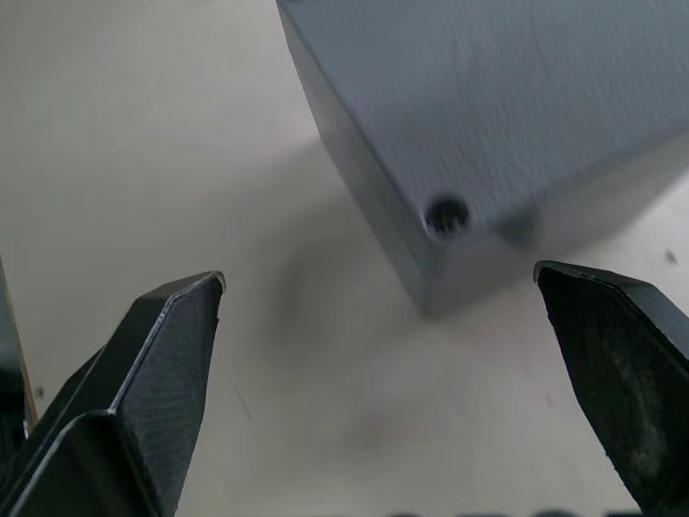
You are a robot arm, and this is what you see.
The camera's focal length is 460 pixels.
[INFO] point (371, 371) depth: 11.9 centimeters
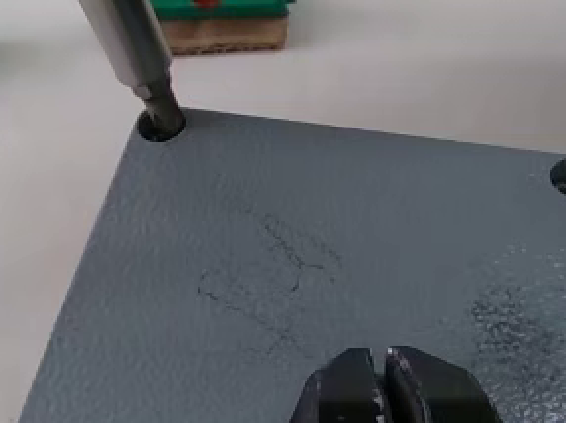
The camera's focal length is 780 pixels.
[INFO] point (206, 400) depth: 10.2 centimeters
